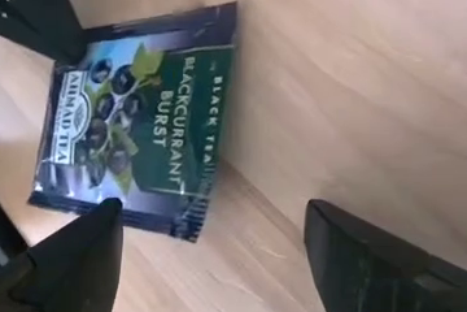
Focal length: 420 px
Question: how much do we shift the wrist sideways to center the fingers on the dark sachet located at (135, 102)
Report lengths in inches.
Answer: left by 1.0 inches

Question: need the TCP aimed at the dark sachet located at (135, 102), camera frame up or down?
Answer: up

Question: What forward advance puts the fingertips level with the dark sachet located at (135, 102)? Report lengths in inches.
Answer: 1.4 inches

